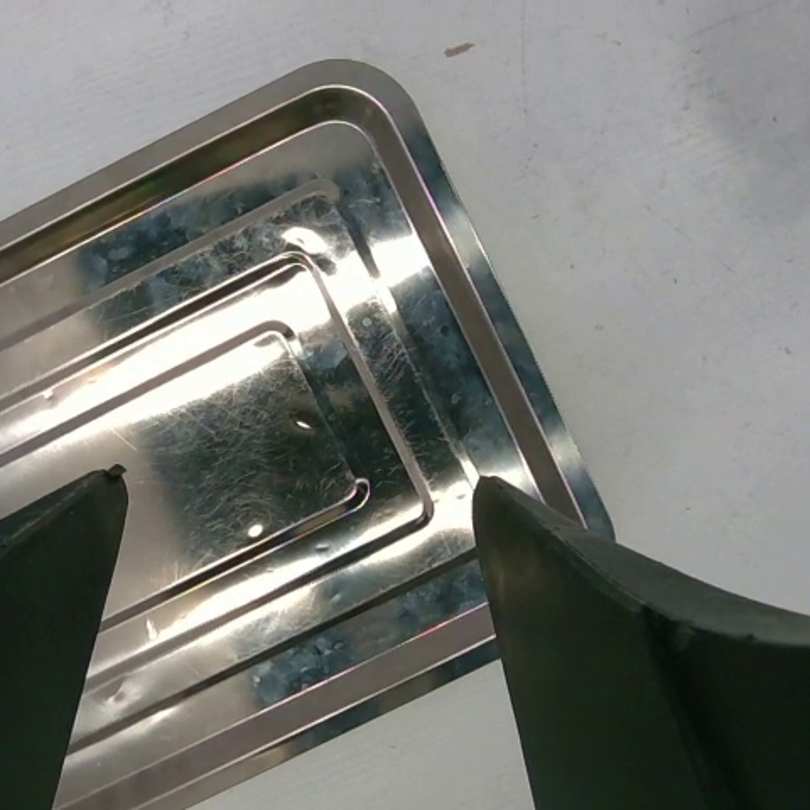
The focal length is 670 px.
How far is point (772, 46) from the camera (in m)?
0.28
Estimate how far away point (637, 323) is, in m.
0.29
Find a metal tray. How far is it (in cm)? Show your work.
Location: (255, 316)
Opposite edges: (25, 209), (296, 751)
Span in pixels = √((296 - 25)² + (751 - 209)²) = 606 px
Actual span ≈ 26.3 cm
Distance = focal length × actual span / span in pixels = 670 × 26.3 / 606 = 29.1 cm
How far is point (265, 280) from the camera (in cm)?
28.1
